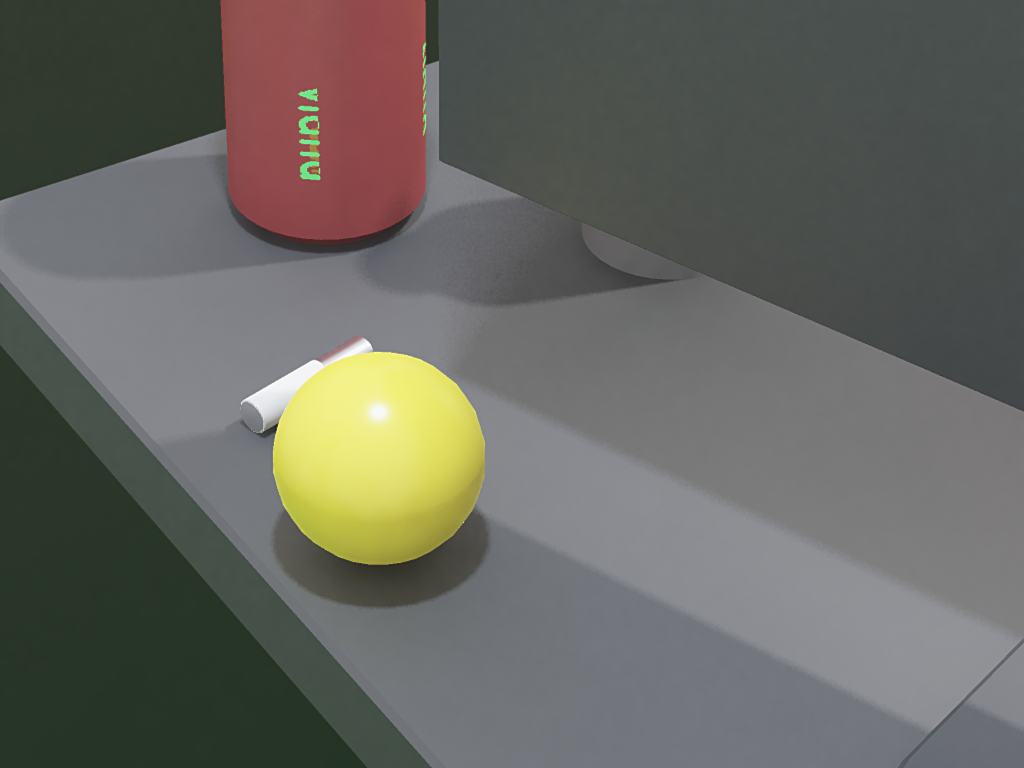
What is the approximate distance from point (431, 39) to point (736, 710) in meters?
0.658

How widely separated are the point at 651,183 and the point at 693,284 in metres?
0.145

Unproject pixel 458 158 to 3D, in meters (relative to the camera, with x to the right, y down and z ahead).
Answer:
(-0.014, -0.061, 0.962)

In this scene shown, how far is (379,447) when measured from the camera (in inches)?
36.19

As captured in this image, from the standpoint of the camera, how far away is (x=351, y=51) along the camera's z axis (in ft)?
3.385

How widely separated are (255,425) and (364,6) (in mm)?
127

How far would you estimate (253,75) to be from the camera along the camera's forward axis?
1.043m

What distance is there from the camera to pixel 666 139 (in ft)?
2.986

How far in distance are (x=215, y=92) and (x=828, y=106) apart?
635mm

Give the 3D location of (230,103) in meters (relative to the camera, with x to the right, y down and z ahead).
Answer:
(-0.084, -0.084, 1.062)

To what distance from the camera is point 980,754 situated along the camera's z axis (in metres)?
0.884

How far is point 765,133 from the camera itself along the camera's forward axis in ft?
2.912

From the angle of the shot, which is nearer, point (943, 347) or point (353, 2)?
point (943, 347)

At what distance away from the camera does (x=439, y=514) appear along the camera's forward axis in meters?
0.930

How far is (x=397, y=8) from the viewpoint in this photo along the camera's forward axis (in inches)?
40.67

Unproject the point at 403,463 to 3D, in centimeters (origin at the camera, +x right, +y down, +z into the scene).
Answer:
(-2.8, 2.1, 92.0)

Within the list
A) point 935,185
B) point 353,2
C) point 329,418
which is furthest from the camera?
point 353,2

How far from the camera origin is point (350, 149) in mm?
1052

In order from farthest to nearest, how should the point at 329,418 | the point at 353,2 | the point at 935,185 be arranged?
the point at 353,2, the point at 329,418, the point at 935,185

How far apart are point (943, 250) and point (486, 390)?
19.1cm

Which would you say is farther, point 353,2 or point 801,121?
point 353,2

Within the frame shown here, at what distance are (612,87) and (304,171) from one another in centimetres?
16.8
